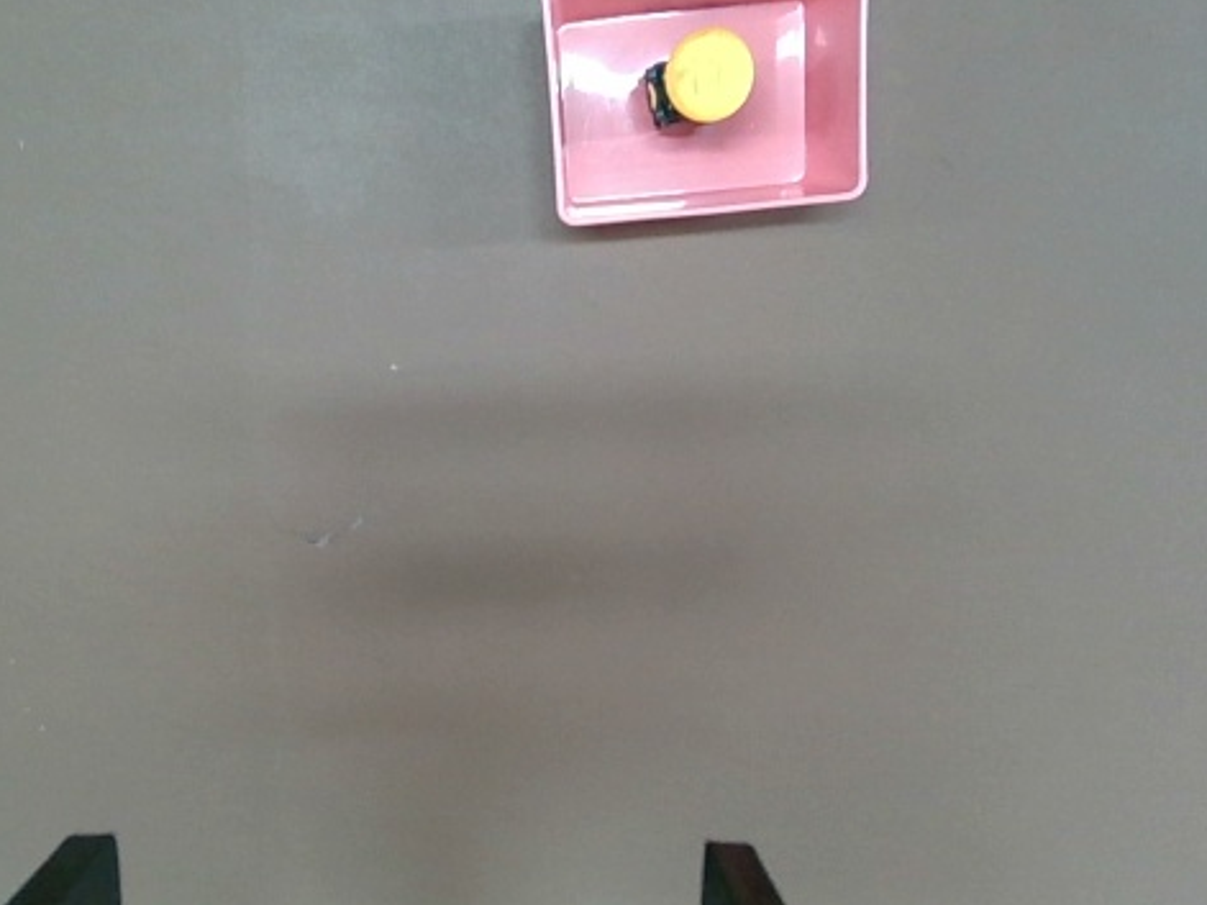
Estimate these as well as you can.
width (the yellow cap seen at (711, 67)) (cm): 3.9
